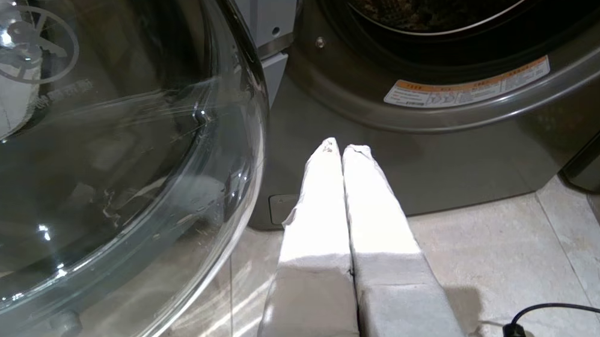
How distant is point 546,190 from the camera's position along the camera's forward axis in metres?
0.85

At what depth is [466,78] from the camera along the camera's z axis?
55.1 centimetres

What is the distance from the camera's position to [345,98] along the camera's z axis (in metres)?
0.52

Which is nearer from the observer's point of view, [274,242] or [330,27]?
[330,27]

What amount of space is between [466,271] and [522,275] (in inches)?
4.20

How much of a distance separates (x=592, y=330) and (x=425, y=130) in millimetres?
502

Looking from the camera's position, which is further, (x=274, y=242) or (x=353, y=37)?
(x=274, y=242)

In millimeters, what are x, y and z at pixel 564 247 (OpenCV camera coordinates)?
(533, 160, 775)

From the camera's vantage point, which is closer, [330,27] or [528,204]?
[330,27]

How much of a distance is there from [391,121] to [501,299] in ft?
1.40

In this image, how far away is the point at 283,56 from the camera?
0.36 metres

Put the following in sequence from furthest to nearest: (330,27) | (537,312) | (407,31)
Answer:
(537,312)
(407,31)
(330,27)

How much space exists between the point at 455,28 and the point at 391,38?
0.12 m

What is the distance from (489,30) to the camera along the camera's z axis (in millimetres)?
574

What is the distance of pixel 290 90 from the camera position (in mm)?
475

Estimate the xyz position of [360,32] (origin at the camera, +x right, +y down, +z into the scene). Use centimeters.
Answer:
(6.9, -15.7, 45.8)

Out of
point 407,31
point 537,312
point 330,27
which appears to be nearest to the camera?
point 330,27

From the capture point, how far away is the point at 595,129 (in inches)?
26.10

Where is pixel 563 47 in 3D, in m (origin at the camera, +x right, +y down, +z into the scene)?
(0.358, -0.165, 0.534)

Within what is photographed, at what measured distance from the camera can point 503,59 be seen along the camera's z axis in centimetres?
53.9

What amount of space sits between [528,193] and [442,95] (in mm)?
434

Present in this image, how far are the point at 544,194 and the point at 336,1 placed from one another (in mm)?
693

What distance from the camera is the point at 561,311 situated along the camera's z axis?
0.70 m
